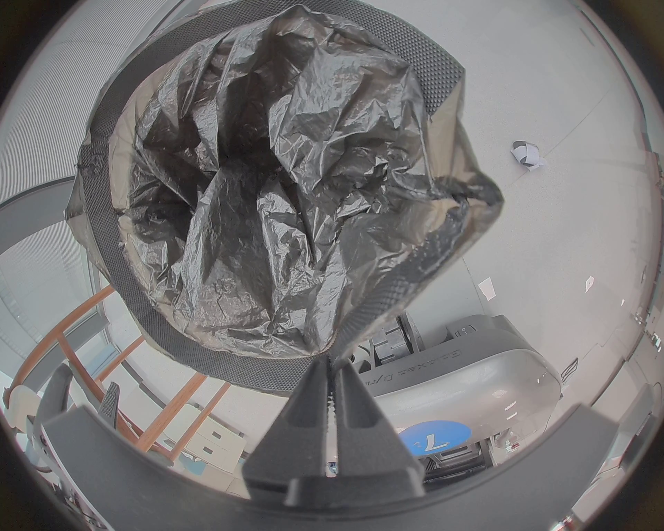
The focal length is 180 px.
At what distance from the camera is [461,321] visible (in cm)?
32.6

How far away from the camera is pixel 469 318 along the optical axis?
32.0cm
